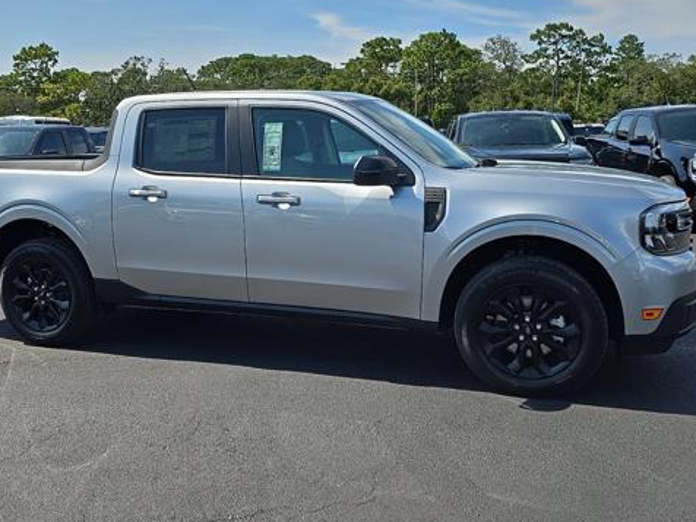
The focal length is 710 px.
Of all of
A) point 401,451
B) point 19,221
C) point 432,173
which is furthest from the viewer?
point 19,221

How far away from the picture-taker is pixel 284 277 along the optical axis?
4.68 m

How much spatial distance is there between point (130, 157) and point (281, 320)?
1.92m

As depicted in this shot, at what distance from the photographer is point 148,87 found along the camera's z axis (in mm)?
54998

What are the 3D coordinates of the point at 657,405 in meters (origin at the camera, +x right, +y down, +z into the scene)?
(1.80, 0.84, 4.27)

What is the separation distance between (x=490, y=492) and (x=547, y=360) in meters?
1.28

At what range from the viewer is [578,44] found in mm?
80288

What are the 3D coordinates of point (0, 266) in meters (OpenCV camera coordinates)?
(-2.74, 0.05, 5.53)

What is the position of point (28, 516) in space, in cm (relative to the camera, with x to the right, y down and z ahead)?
(-137, 109, 304)

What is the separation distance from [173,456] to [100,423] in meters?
0.66

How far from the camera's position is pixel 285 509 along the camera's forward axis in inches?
123

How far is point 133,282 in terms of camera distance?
5.07 metres

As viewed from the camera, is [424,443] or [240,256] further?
[240,256]

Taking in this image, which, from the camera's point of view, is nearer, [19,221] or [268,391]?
[268,391]

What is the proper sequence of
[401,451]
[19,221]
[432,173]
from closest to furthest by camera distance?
[401,451] → [432,173] → [19,221]

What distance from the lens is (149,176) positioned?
16.2ft

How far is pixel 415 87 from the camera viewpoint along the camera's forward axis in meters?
68.4

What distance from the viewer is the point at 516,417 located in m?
4.09

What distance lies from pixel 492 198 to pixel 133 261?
252 cm

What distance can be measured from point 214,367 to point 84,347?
3.89ft

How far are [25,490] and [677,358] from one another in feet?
13.8

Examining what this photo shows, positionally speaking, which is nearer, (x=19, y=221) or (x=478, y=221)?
(x=478, y=221)

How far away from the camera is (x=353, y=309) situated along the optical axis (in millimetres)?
4596
